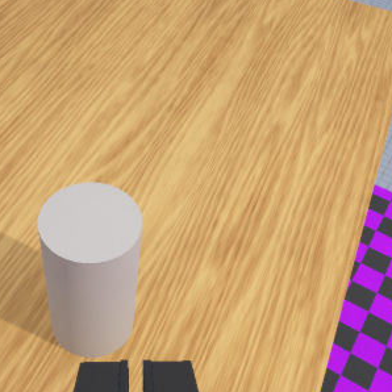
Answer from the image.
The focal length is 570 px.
the depth at the surface at (338, 309)? Report lengths in centimetres.

26.7 centimeters

Need depth of the cylinder located at (91, 266) from the camera. Report lengths in centimetres.

18.4 centimeters

Which has the larger depth value, the surface at (18, 387) or the surface at (348, 198)?

The surface at (348, 198)

Depth of the surface at (320, 245) from the viewer? Report lengths in centimetres.

29.2 centimeters

Find the depth of the surface at (119, 239). Report lengths in centimetres.

19.1 centimeters

Depth of the surface at (226, 153) from the viewer? Report lengths in centimetres.

32.8 centimeters

Distance of the cylinder located at (91, 266) relative to the surface at (119, 239)? Report lengths in centimetres.

1.3 centimeters

